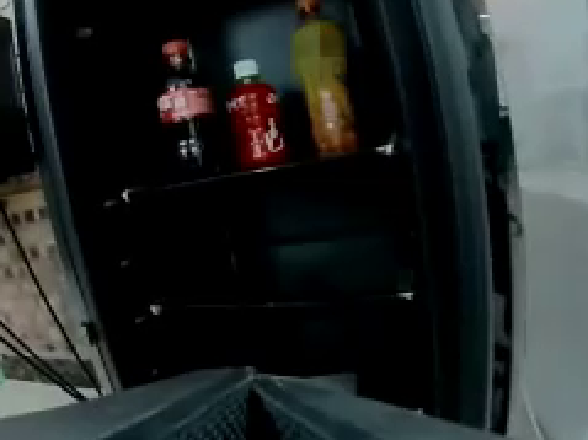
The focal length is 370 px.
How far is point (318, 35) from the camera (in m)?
0.460
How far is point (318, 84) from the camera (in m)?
0.473
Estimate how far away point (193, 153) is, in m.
0.406
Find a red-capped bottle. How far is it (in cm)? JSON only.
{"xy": [185, 111], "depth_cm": 39.3}
